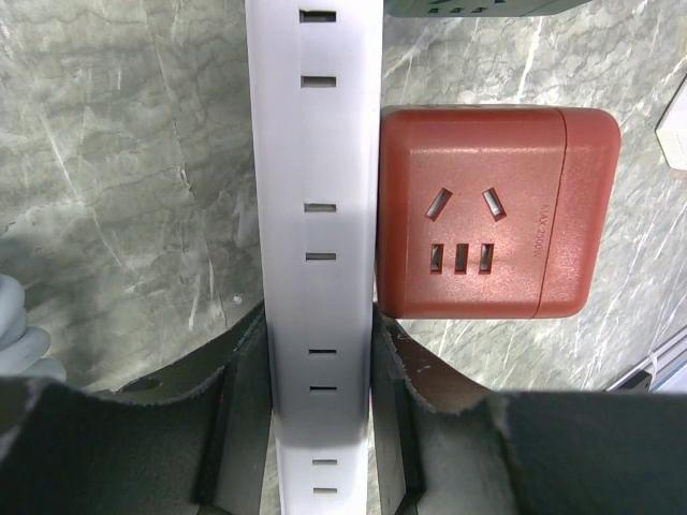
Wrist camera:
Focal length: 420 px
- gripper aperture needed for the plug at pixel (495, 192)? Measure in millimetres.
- I'd estimate 57 mm.
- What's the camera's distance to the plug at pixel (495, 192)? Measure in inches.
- Estimated at 4 in.
